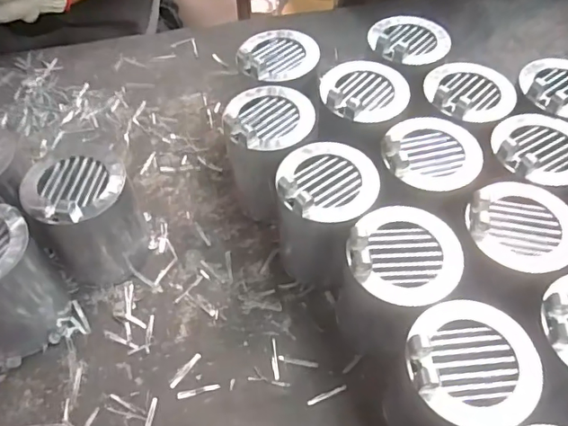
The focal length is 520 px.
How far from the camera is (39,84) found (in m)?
0.667

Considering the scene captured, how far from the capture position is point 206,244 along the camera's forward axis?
533mm

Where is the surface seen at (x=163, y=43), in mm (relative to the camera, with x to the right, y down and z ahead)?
(-169, -237, 723)

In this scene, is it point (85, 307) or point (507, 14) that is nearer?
point (85, 307)

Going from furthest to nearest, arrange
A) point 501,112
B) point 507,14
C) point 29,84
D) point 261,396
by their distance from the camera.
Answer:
point 507,14 > point 29,84 > point 501,112 > point 261,396

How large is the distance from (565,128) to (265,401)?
0.361 metres

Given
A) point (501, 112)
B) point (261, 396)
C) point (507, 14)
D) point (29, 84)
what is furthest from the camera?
point (507, 14)

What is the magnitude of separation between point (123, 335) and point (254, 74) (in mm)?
280

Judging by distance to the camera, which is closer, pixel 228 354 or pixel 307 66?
pixel 228 354

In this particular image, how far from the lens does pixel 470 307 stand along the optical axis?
0.370 metres

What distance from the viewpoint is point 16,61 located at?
0.691 metres

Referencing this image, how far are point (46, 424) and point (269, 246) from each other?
25.2cm

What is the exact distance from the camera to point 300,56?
0.533m

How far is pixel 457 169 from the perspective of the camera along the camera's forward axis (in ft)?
1.455

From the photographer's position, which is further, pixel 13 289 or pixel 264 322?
pixel 264 322

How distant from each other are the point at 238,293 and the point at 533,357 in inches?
10.31

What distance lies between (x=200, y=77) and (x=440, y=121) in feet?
1.105

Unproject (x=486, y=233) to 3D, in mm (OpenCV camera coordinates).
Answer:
(161, 16, 410)

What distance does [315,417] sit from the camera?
1.415 ft

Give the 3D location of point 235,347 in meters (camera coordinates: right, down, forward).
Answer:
(-0.044, 0.122, 0.469)

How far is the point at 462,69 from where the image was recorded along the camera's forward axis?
20.36 inches

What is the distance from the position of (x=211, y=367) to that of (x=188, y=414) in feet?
0.144

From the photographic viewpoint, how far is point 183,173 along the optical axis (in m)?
0.587
